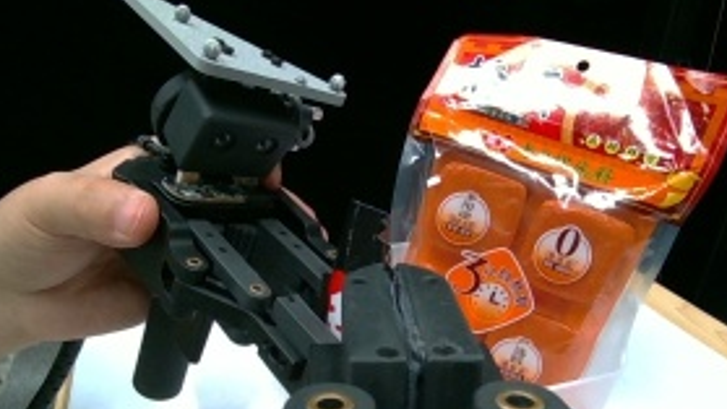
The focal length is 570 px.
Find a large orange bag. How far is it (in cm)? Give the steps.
Location: (532, 204)
Edge pixels: (411, 123), (654, 245)
Size in the image = √((654 - 411)² + (245 - 123)²) = 272 px
True size ≈ 17.4 cm
Depth = focal length · true size / size in the image = 570 · 17.4 / 272 = 36.5 cm
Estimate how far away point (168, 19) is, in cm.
20.9
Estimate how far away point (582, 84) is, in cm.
35.7
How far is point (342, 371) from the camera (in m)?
0.084
